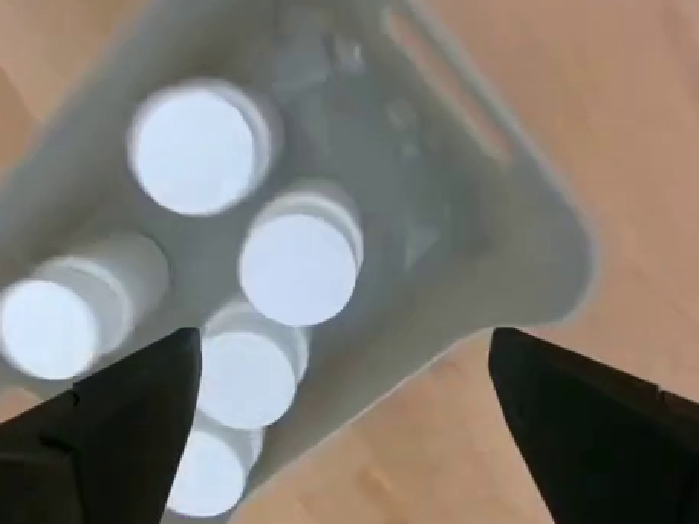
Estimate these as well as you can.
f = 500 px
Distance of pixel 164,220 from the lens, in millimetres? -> 210 millimetres
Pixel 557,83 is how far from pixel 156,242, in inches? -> 6.9 inches
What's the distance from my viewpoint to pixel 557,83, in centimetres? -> 19.7 centimetres
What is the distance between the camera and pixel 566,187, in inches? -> 8.2 inches
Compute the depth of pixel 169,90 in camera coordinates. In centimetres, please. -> 12.7 centimetres
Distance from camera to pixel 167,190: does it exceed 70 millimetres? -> Yes
